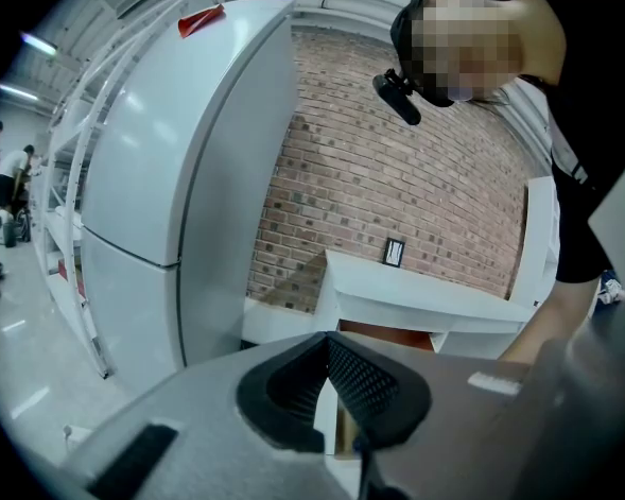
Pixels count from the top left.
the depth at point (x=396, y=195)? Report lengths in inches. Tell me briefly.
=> 31.8 in from the camera.
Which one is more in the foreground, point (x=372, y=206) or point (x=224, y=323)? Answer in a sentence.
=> Point (x=224, y=323) is closer.
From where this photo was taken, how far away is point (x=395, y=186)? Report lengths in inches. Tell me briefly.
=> Depth: 31.6 in.
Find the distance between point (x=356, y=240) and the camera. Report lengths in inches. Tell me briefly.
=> Maybe 33.1 in.
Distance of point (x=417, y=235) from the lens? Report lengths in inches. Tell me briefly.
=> Roughly 32.6 in from the viewpoint.
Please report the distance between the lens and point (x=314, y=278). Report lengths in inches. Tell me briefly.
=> 34.2 in.
